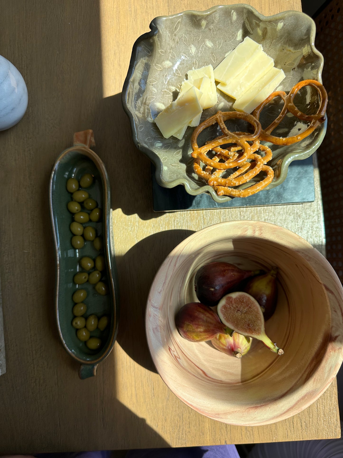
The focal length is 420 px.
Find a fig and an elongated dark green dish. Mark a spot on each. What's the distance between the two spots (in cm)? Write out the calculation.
Fig: pixel (218, 281), depth ≈ 42.8 cm
Elongated dark green dish: pixel (72, 256), depth ≈ 49.4 cm
Offset across the image ≈ 16.5 cm
Depth offset = 49.4 − 42.8 = 6.6 cm
Straight-line distance = √(offset across the image² + depth offset²) = √(16.5² + 6.6²) = 17.8 cm
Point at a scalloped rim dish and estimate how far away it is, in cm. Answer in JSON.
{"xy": [158, 160], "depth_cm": 41.5}
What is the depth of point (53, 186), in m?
0.482
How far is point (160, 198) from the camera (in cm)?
46.4
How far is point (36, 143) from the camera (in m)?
0.502
